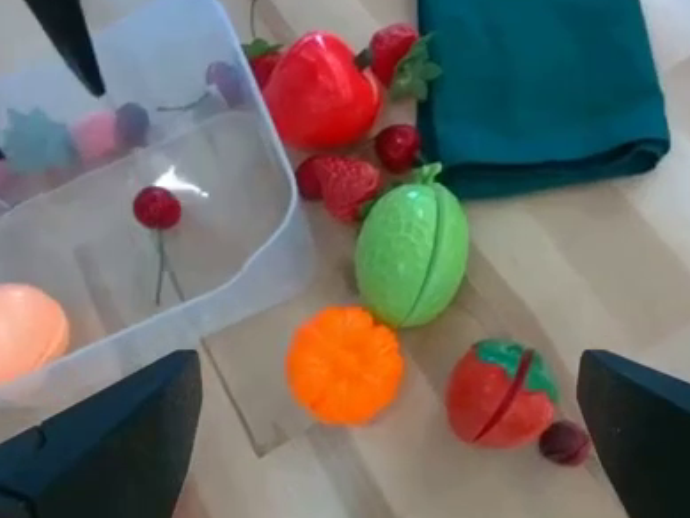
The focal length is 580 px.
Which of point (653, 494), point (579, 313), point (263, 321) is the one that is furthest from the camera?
point (263, 321)

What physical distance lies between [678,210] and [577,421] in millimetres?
115

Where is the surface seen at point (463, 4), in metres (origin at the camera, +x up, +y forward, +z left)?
(0.142, 0.324, -0.066)

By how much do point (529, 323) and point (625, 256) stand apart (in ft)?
0.19

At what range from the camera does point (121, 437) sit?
73 mm

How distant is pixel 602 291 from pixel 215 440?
0.651 feet

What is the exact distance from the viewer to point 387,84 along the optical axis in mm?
314

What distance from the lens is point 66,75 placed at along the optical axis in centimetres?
28.2

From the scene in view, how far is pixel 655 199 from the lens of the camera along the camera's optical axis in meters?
0.28

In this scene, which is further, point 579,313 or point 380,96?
point 380,96

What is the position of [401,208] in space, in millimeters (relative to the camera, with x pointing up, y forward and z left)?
(22, 256, -25)

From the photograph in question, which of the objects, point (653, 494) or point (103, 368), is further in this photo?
point (103, 368)

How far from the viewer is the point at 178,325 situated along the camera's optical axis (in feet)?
0.86

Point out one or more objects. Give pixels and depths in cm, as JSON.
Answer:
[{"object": "strawberry", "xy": [501, 391], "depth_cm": 22.6}, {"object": "big red fruit", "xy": [318, 89], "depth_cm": 28.3}]

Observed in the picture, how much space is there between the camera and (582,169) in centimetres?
28.3

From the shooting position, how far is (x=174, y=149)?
337 millimetres

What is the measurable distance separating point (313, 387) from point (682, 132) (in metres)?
0.22

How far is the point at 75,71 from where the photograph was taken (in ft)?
0.81
